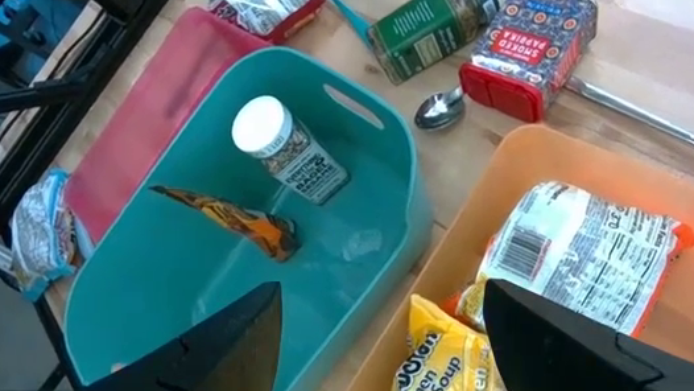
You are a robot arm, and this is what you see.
Question: Along the gripper frame's vertical axis, how far is the spice jar seen at (284, 145) from where the gripper points? Tell me briefly.
Answer: It's 0.5cm up.

Question: How far forward until the jaws are level with the spice jar seen at (284, 145)? Tell me briefly.
Answer: 21.4cm along the approach axis.

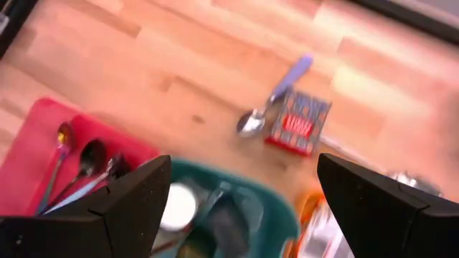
Question: Along the gripper frame's vertical axis, how far is the blue-handled metal spoon seen at (292, 74) from where the gripper points? Tell me briefly.
Answer: It's 0.6cm up.

Question: How far forward until the jaws are level with the small red patterned box seen at (297, 123)? Tell me briefly.
Answer: 19.7cm along the approach axis.

